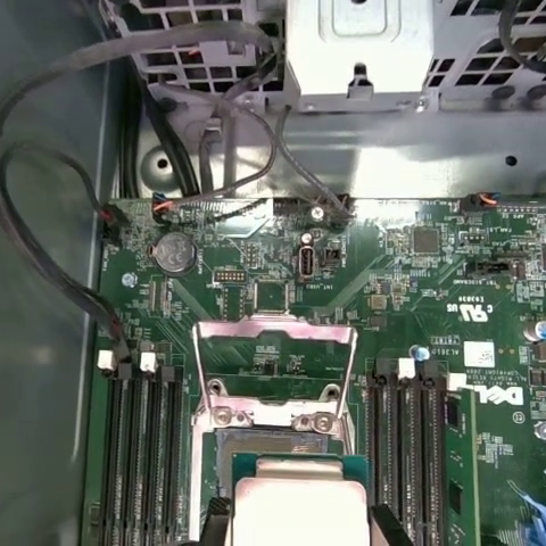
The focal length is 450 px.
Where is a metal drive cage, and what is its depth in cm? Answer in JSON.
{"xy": [355, 51], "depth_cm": 14.7}
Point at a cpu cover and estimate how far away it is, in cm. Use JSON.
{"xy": [241, 329], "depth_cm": 17.1}
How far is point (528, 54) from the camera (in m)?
0.204
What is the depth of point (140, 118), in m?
0.264
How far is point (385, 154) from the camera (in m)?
0.241
